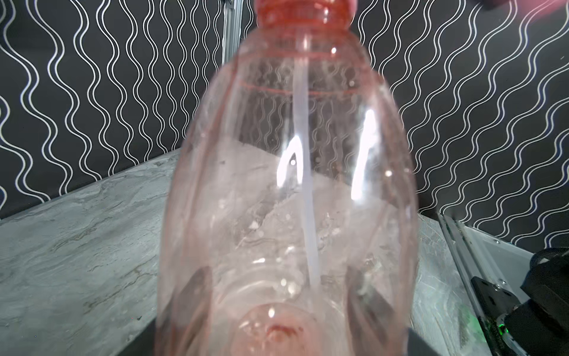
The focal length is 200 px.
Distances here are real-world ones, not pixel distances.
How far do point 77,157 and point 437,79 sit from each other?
0.743m

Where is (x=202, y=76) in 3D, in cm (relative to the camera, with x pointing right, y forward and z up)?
(-21.2, 54.7, 23.5)

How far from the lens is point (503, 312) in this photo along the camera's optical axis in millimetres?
335

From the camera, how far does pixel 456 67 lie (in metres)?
0.429

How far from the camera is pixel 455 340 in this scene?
0.291 metres

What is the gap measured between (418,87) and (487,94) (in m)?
0.131

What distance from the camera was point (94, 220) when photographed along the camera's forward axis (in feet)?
1.043

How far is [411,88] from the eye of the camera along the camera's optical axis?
0.474m

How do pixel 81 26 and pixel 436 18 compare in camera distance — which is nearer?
pixel 81 26

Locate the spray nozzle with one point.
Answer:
[304,8]

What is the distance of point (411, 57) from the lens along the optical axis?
45.2 centimetres

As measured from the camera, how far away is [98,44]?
12.96 inches

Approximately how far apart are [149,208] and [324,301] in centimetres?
38.6

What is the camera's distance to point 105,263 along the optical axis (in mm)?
271

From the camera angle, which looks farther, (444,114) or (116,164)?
(444,114)

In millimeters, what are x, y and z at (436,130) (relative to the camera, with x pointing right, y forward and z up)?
(384, 488, 86)

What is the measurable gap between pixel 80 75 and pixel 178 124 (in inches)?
8.31

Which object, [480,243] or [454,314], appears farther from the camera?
[480,243]
